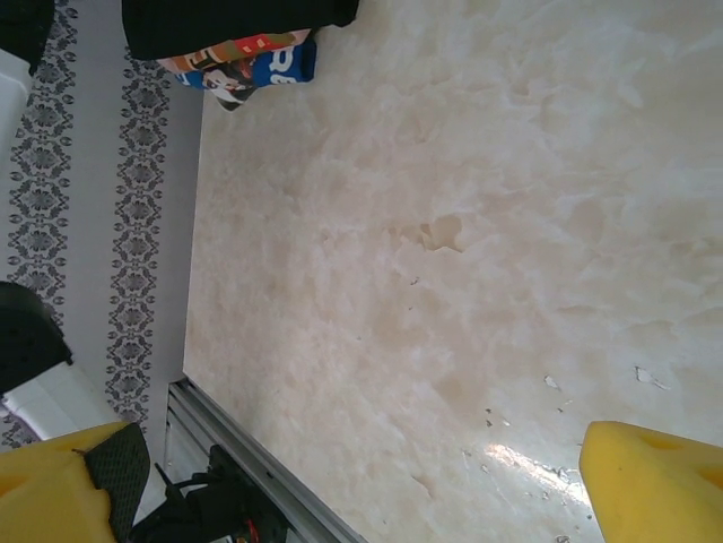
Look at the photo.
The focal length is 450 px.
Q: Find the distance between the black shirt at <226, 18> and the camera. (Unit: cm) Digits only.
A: 40.4
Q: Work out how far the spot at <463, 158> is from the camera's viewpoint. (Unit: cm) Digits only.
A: 31.8
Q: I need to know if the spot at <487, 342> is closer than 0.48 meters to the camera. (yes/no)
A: yes
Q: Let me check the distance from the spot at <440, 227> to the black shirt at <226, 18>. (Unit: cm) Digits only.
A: 28.0
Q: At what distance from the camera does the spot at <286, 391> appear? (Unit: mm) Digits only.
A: 494
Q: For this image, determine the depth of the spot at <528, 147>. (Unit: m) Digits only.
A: 0.280
